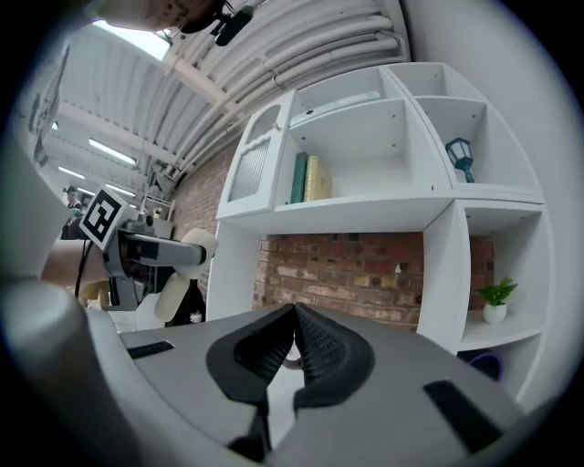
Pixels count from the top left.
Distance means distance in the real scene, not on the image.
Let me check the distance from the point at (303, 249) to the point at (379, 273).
~35.2 centimeters
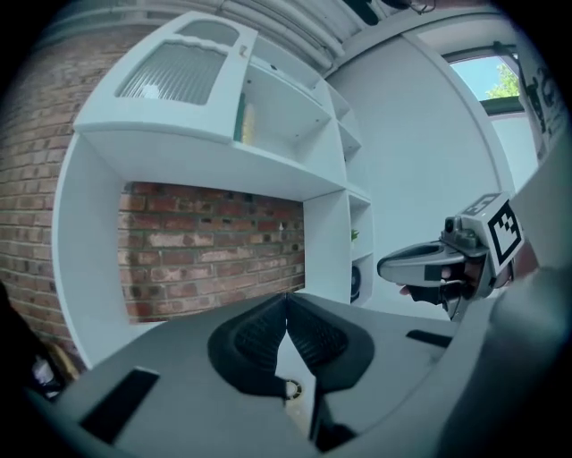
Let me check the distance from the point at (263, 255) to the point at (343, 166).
~51.5 centimeters
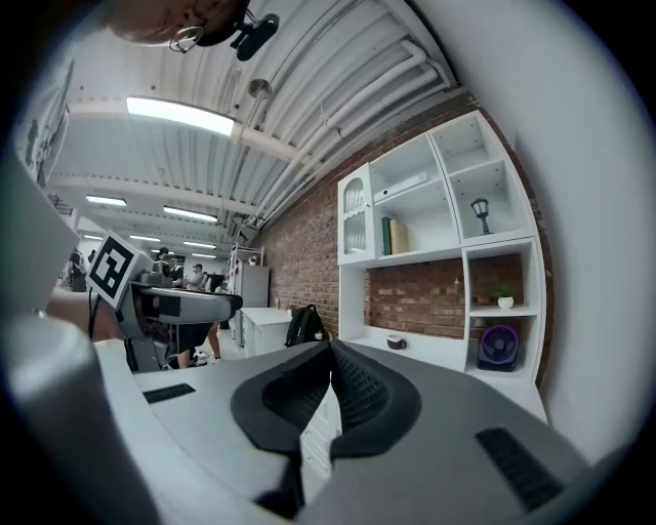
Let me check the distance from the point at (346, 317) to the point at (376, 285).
~34.9 centimeters
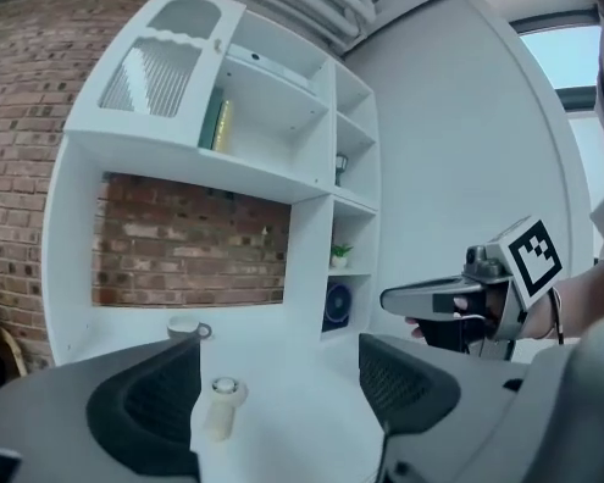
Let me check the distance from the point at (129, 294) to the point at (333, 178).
~83.4 centimeters
